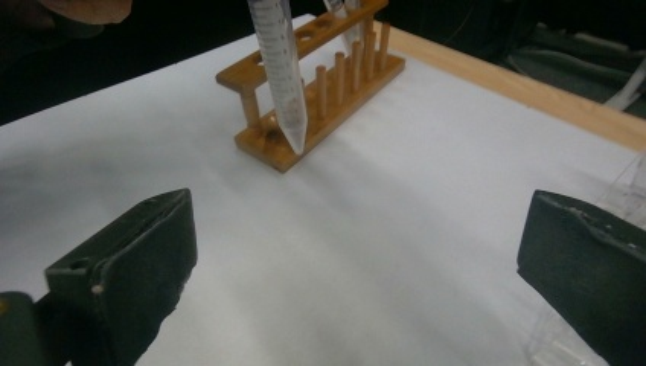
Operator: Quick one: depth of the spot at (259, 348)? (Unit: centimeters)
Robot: It's roughly 21.1 centimeters from the lens.
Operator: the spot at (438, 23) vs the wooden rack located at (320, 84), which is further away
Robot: The spot at (438, 23) is further.
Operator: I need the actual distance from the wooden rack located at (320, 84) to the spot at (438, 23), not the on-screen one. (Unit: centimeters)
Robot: 134.5 centimeters
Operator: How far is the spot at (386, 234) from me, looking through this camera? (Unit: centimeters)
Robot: 26.6 centimeters or so.
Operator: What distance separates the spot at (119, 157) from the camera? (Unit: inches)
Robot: The depth is 13.6 inches.
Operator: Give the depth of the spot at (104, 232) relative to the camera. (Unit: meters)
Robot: Estimated at 0.066 meters.
